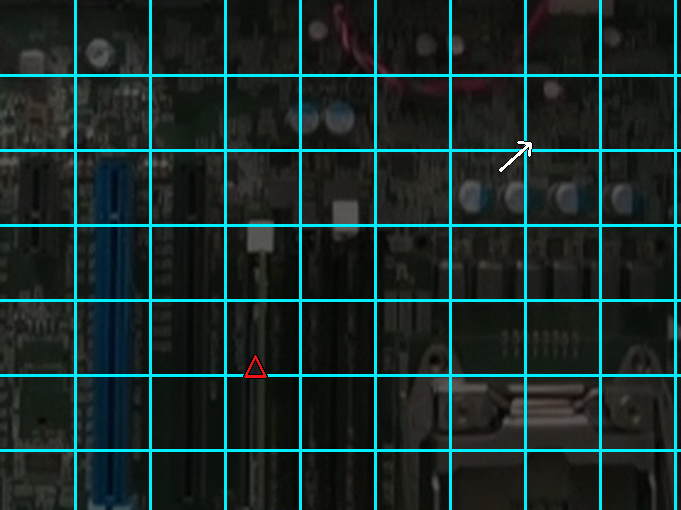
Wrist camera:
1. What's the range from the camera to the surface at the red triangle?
~25.4 centimetres
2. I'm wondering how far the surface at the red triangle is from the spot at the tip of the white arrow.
~9.7 centimetres
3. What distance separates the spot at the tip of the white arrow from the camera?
~27.0 centimetres
